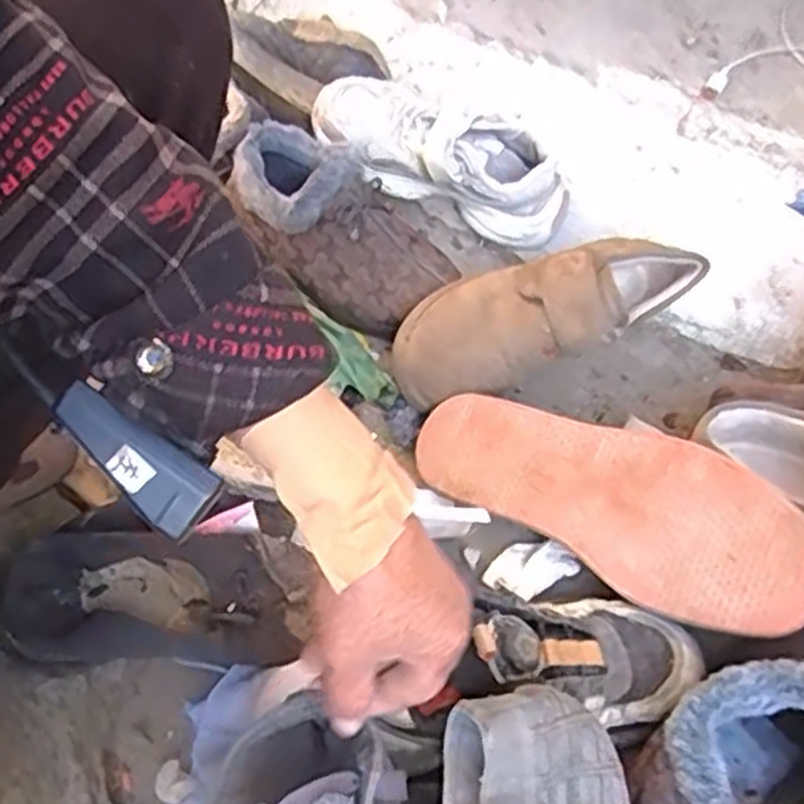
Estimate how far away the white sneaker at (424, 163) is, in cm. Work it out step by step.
Edges: (319, 94), (567, 212)
Real size across the line of sight ≈ 24.0 cm
Apparent size = √((567 - 319)² + (212 - 94)²) = 275 px
Focal length ≈ 860 px
Distance from the camera = focal length · real size / apparent size = 860 · 24.0 / 275 = 75.1 cm
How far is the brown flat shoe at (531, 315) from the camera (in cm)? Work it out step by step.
Edges: (401, 393), (697, 253)
Real size across the line of sight ≈ 25.7 cm
Apparent size = √((697 - 401)² + (393 - 253)²) = 327 px
Distance from the camera = focal length · real size / apparent size = 860 · 25.7 / 327 = 67.6 cm
